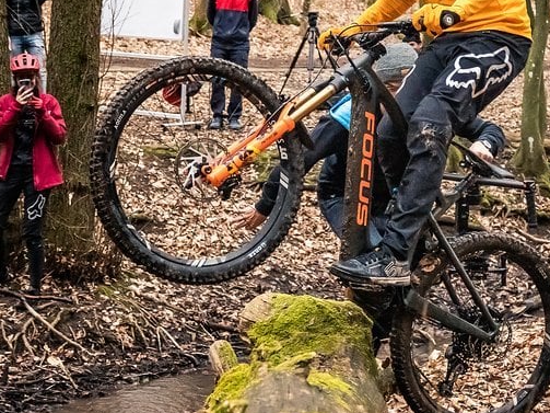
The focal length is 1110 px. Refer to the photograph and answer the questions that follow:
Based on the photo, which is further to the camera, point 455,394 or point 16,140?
point 16,140

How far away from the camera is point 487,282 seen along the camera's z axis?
22.0 ft

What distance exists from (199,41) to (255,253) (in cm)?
1447

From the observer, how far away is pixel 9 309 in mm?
10034

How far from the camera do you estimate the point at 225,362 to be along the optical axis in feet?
18.4

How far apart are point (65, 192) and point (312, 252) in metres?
3.27

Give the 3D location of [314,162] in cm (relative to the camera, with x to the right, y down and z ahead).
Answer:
(21, -24, 614)

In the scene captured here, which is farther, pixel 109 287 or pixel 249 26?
pixel 249 26

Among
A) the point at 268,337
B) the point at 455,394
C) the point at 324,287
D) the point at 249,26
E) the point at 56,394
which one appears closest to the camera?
the point at 268,337

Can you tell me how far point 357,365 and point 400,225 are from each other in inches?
30.7

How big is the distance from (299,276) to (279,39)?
420 inches

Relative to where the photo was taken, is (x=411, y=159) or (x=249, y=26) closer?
(x=411, y=159)

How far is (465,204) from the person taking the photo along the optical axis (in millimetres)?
6433

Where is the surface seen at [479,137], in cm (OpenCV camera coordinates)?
(108, -37, 604)

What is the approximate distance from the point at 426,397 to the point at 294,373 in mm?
1396

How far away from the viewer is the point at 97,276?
10728 millimetres

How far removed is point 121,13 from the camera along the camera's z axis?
1408 cm

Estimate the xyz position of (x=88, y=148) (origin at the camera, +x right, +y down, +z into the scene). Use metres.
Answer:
(-1.73, -0.54, 10.19)

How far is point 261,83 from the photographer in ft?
18.9

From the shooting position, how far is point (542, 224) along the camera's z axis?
1380cm

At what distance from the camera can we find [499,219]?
13.8 m

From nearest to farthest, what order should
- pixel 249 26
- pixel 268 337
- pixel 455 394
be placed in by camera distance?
pixel 268 337 < pixel 455 394 < pixel 249 26

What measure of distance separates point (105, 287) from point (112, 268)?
263 mm
